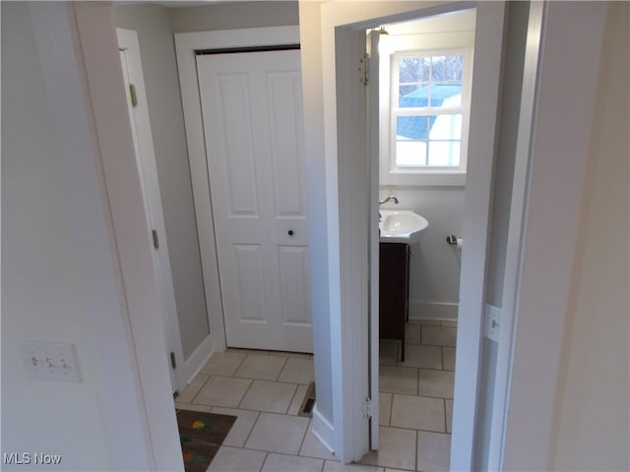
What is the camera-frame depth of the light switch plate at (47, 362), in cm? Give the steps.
Opposite edges: (22, 360), (78, 363)
Actual span across the view ≈ 13.6 cm
Span in the image = √((78 - 22)² + (363 - 360)²) = 56 px
Focal length ≈ 430 px
Distance from the camera = focal length × actual span / span in the image = 430 × 13.6 / 56 = 104.4 cm
